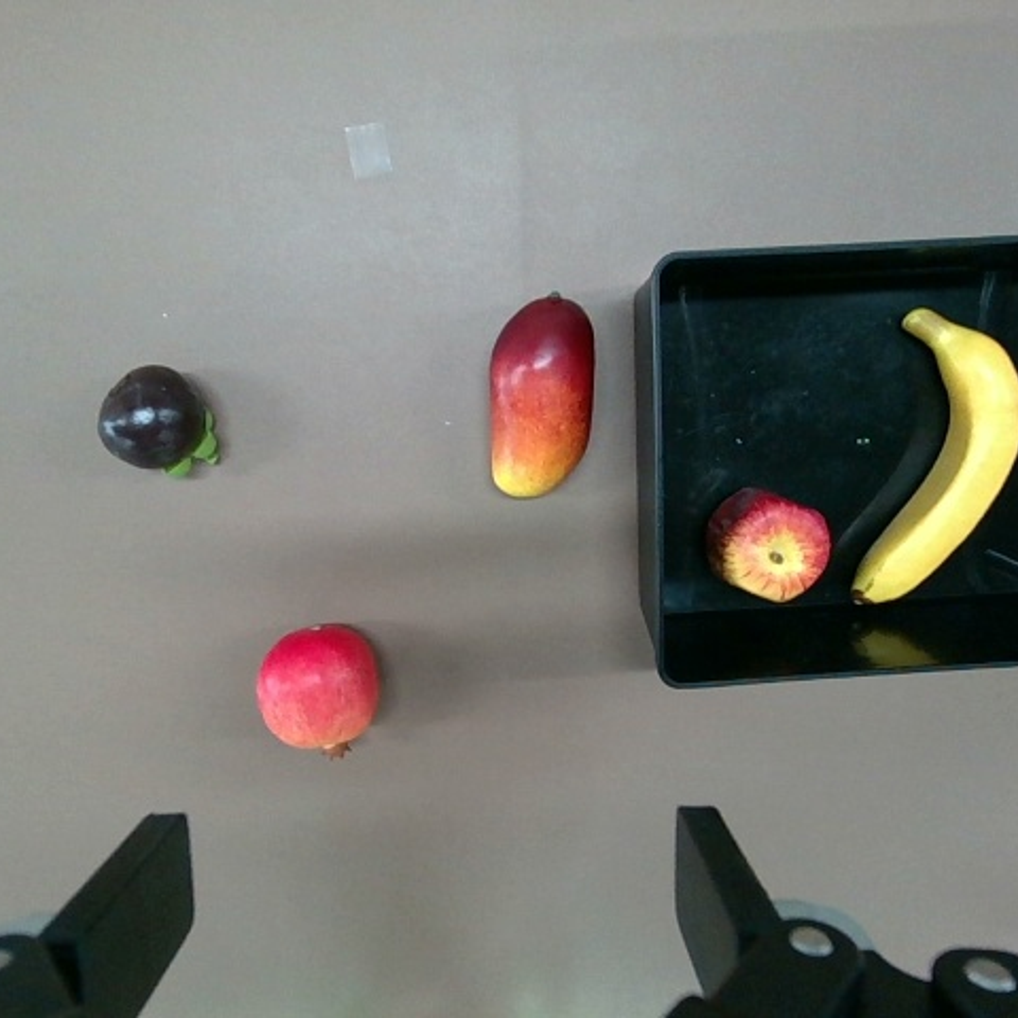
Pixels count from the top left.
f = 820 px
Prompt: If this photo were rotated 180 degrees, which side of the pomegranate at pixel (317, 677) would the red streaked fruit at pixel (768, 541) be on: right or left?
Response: left

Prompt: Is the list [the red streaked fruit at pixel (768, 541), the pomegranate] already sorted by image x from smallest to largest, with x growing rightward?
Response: no

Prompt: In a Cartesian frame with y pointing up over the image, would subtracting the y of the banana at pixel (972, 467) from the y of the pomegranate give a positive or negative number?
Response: negative

